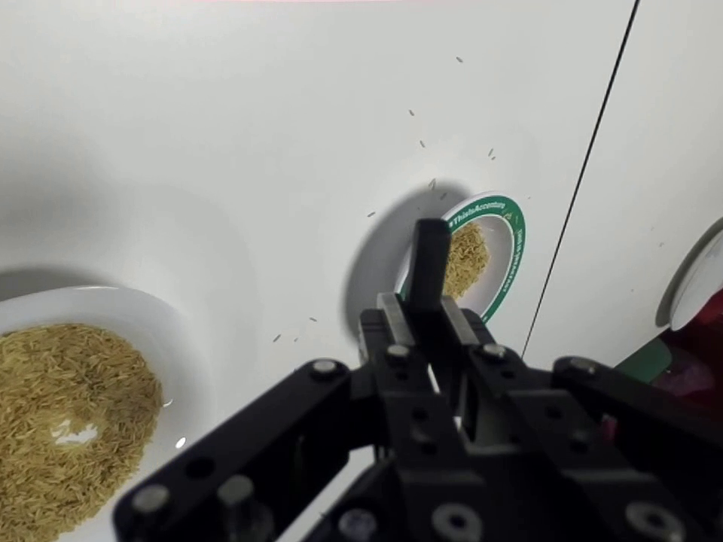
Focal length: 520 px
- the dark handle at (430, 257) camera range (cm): 15.9
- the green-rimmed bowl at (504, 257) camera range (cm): 48.9
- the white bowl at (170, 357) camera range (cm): 30.9
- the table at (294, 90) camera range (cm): 31.2
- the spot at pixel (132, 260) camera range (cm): 29.1
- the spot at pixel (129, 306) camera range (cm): 27.0
